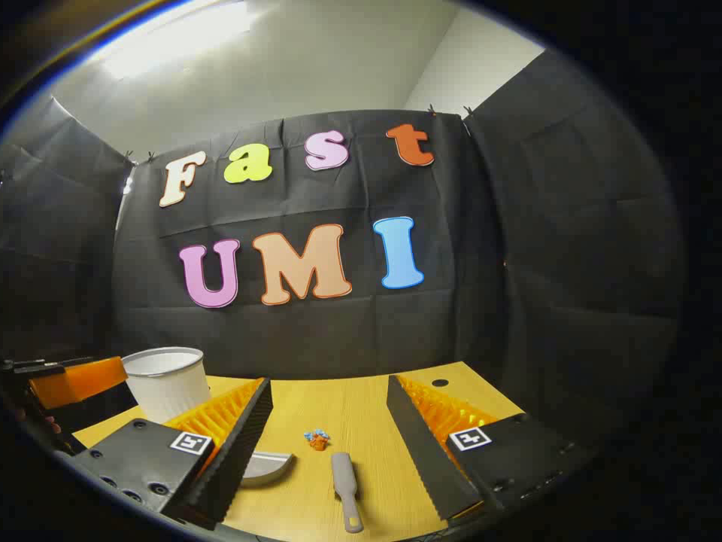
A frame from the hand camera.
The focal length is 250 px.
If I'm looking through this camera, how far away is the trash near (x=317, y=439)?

40.9 centimeters

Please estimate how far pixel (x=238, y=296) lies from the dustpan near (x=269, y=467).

70.5 centimeters

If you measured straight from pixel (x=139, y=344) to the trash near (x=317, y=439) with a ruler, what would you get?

104.5 centimeters

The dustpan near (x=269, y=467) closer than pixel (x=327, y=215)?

Yes

